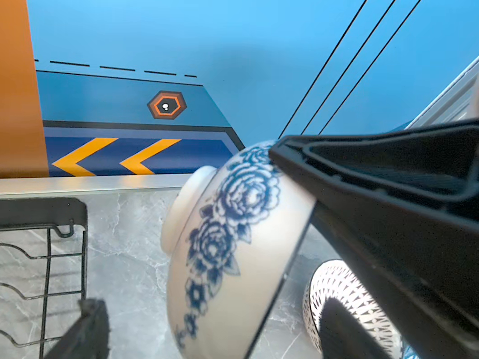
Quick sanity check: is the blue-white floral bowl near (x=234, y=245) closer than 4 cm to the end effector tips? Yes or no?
yes
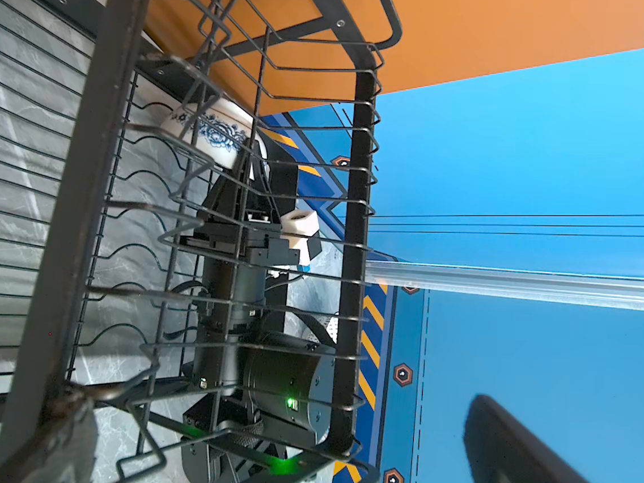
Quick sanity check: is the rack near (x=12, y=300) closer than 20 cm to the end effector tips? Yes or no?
no
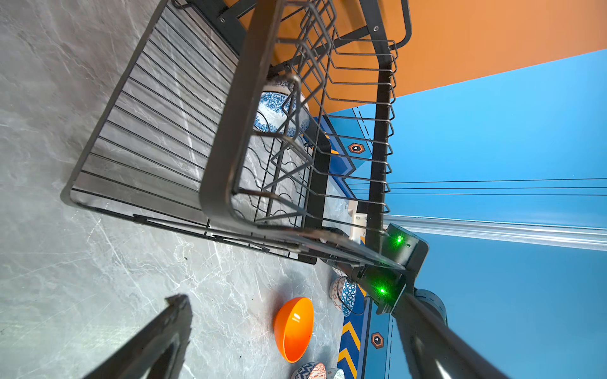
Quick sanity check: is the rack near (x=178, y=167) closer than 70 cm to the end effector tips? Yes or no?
yes
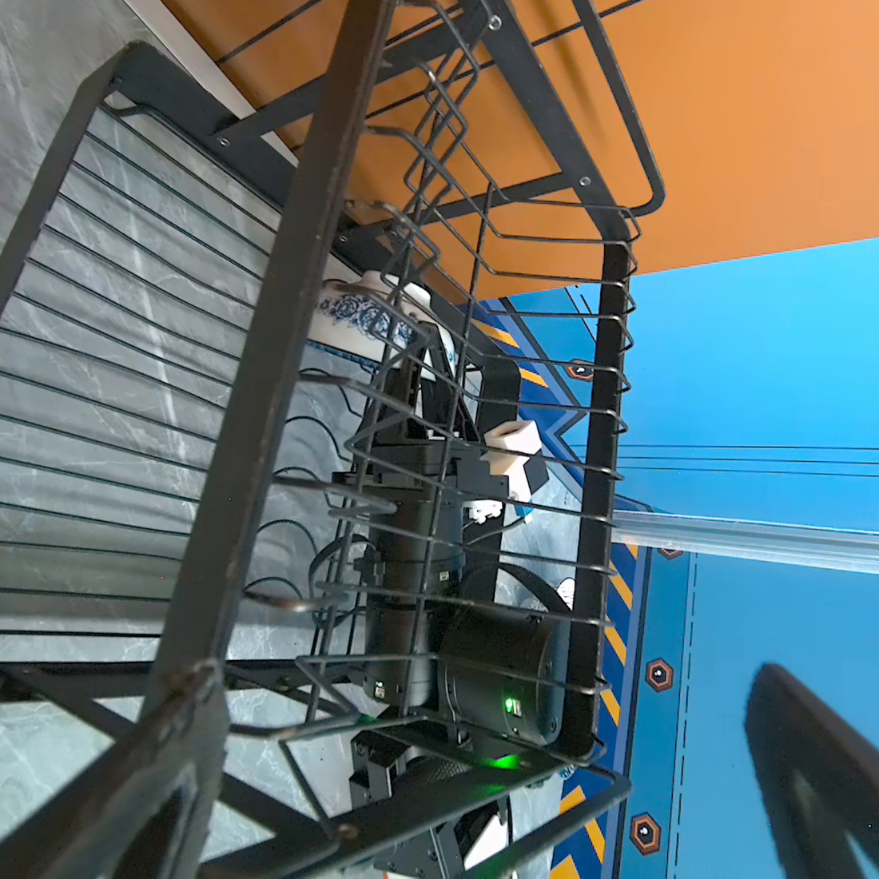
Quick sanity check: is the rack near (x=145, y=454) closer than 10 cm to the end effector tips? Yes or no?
no
